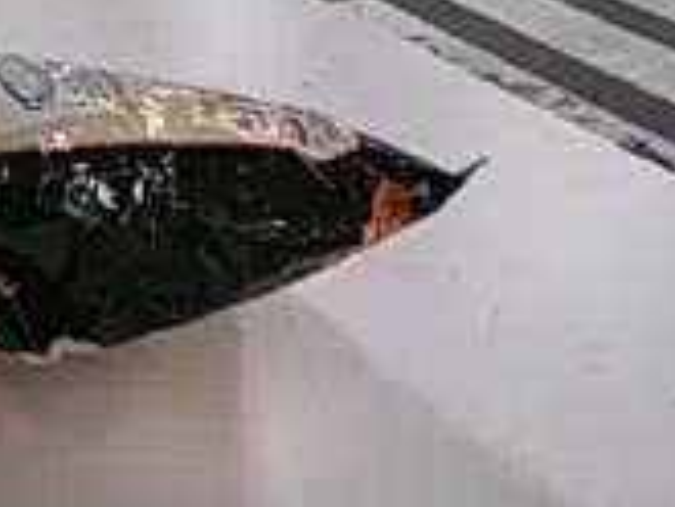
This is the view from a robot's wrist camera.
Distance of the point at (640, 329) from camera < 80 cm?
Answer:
yes
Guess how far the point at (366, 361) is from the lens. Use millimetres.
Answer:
336 mm
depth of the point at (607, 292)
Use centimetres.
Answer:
42.3 cm
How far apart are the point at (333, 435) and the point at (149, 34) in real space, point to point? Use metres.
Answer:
0.337 m
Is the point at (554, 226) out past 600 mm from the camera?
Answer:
no
